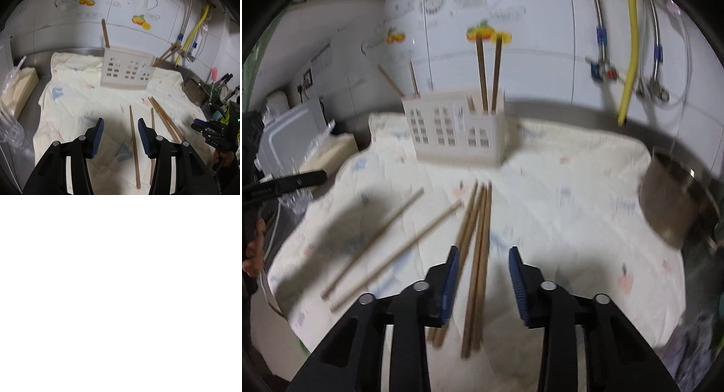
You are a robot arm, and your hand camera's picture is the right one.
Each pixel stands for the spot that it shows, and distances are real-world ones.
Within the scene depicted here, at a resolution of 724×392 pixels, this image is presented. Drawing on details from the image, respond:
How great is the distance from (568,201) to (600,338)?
9.52 inches

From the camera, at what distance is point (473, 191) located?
0.936 ft

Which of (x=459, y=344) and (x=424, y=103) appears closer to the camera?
(x=459, y=344)

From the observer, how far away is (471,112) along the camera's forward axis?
270 millimetres

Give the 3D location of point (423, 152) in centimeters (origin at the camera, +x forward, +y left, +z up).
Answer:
(36.4, 12.4, 10.9)

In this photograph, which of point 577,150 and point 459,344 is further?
point 577,150

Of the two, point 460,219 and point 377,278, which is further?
point 460,219

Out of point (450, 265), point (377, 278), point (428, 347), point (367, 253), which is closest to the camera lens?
point (450, 265)

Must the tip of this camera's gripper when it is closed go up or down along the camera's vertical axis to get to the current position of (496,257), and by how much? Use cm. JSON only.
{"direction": "down", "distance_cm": 2.3}

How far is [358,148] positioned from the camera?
533mm

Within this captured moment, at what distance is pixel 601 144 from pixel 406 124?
462 mm

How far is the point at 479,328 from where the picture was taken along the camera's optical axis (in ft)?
0.468

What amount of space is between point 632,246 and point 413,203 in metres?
0.334

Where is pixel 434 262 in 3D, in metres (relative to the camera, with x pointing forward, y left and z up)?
(0.202, 0.055, -0.066)

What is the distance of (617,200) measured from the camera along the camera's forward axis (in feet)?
0.844

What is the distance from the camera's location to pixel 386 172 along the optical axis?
0.360 m

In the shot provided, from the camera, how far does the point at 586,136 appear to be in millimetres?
335

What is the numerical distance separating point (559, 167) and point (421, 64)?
403 mm

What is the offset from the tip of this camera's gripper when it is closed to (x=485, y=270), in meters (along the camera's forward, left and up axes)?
(0.061, -0.002, -0.033)

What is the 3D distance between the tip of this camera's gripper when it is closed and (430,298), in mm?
61

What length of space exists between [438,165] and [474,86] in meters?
0.204

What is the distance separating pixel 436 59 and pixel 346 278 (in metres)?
0.468

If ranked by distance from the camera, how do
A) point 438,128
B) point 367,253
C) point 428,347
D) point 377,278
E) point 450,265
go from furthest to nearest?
point 438,128 → point 367,253 → point 377,278 → point 428,347 → point 450,265

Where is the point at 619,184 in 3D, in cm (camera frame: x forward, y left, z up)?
(29.0, -26.7, 4.1)

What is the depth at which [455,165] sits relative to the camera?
0.353 metres

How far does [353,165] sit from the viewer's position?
0.382 metres

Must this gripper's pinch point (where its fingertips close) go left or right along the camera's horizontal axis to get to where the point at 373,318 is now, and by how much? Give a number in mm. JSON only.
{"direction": "left", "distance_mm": 45}
